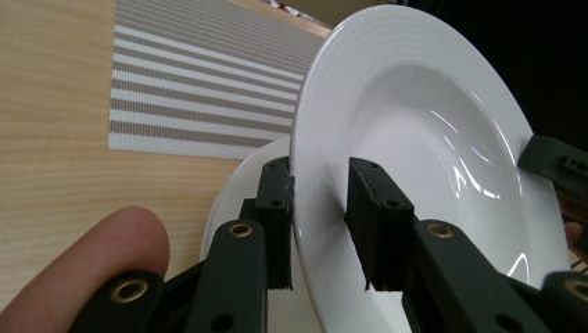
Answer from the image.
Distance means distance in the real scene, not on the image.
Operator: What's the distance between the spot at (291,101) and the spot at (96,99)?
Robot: 18.3 centimetres
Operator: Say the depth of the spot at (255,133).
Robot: 26.1 centimetres
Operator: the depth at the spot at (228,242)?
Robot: 6.5 centimetres
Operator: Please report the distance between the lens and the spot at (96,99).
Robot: 20.3 centimetres
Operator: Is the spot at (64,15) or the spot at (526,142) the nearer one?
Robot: the spot at (526,142)
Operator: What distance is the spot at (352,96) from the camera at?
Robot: 12.3 centimetres
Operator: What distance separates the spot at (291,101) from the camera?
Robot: 32.7 centimetres
